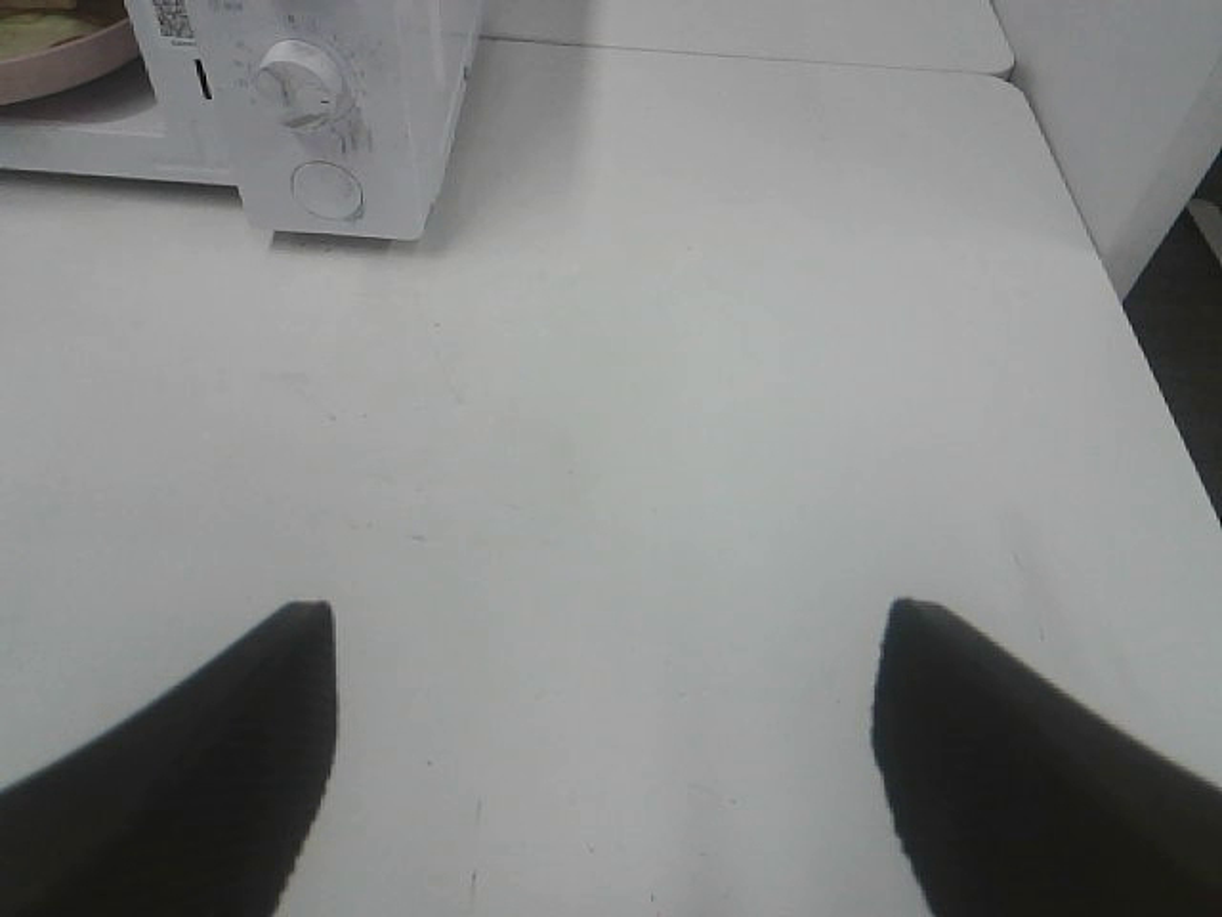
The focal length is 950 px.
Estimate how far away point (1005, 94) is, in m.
0.682
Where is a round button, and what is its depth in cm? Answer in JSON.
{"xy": [329, 191], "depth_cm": 49.4}
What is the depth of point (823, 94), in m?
0.667
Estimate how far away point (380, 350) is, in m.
0.488
